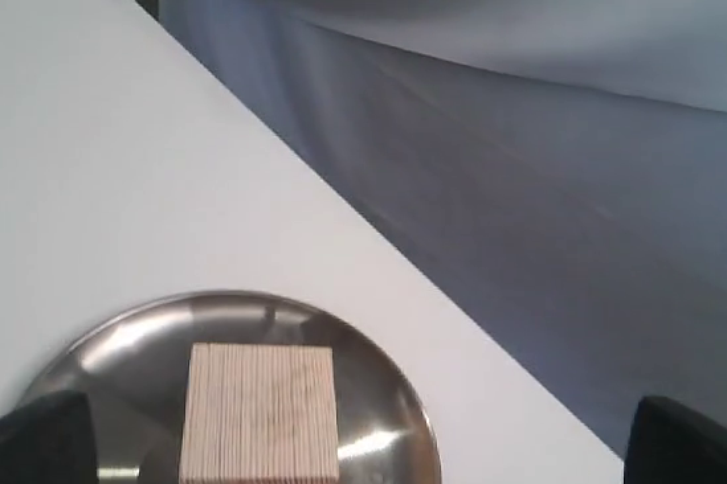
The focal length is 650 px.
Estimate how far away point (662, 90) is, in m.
0.764
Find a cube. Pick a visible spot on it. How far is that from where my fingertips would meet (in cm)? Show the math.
Where the fingertips would meet: at (363, 473), depth ≈ 12.0 cm
Cube: at (258, 468), depth ≈ 32.9 cm
Forward = object depth - fingertip depth = 32.9 - 12.0 = 20.9 cm
Right of the fingertips ≈ -5.0 cm
Down from the fingertips ≈ 5.6 cm
Distance = √(forward² + right² + down²) = √(20.9² + (-5.0)² + 5.6²) = 22.2 cm
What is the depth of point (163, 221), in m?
0.521
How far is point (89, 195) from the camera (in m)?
0.522
